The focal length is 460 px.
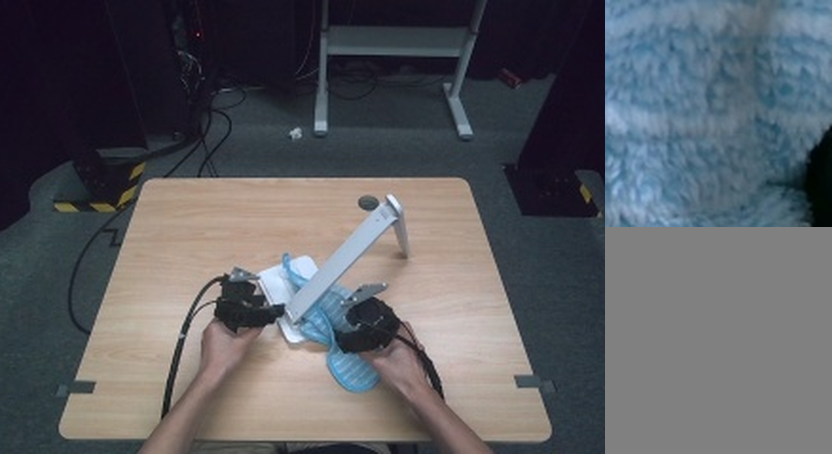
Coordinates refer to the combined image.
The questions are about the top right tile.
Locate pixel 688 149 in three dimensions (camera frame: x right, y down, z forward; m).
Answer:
(-0.005, 0.006, 0.073)

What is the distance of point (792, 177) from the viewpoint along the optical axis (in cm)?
8.8

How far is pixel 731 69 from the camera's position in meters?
0.073

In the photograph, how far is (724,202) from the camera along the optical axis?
3.09 inches

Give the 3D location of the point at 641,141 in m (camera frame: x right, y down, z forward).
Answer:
(-0.012, 0.004, 0.070)

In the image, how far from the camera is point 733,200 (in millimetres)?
80

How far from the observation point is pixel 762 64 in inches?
3.06

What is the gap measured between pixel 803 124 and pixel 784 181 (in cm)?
1.1

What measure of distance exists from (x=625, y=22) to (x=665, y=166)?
0.023m

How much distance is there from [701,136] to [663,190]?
10mm

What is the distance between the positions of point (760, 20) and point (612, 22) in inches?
0.91

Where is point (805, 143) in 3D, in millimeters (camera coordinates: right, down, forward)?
(15, 5, 86)

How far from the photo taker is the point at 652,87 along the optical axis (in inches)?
2.75

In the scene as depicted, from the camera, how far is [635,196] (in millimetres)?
71

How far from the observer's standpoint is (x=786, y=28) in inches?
3.07

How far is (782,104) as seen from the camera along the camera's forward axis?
81mm
